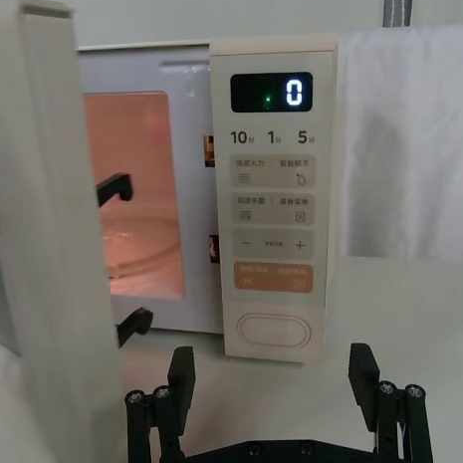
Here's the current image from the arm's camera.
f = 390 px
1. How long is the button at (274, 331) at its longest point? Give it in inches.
about 2.2 inches
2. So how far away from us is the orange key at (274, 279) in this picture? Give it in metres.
about 0.291 metres
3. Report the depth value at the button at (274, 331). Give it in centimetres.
about 30.7 centimetres
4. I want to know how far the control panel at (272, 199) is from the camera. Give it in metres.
about 0.272 metres
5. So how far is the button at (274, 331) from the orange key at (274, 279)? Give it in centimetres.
about 4.5 centimetres
